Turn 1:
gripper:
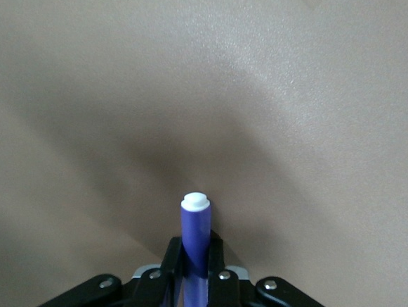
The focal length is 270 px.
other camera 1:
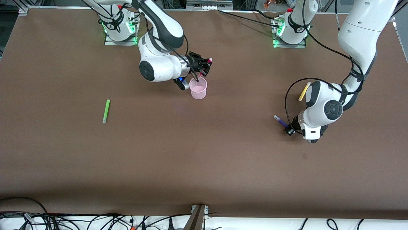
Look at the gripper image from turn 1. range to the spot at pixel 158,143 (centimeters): 14.2
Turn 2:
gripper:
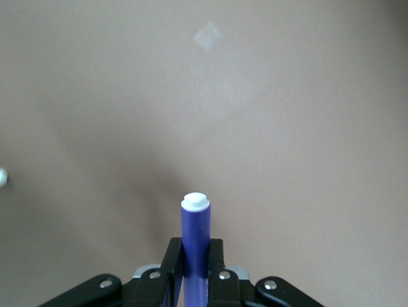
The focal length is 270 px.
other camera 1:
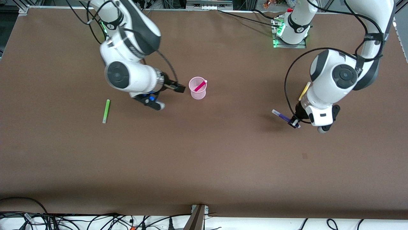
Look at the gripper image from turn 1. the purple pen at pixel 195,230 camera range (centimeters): 13.9
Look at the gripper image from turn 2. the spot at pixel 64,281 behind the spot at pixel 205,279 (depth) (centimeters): 20.0
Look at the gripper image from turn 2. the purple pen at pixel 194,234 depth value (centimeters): 14.2
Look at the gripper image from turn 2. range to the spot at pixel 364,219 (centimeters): 35.7
